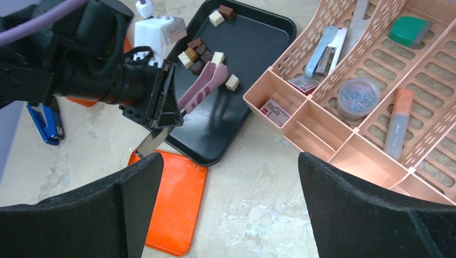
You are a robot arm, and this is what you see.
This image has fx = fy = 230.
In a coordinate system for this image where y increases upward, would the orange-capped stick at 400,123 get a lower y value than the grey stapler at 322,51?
yes
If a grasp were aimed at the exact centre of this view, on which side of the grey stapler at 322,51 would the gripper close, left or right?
left
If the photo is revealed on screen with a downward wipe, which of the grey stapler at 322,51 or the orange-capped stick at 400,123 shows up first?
the grey stapler
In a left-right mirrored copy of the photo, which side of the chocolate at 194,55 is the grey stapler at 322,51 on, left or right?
left
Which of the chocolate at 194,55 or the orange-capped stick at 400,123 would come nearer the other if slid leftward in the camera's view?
the orange-capped stick
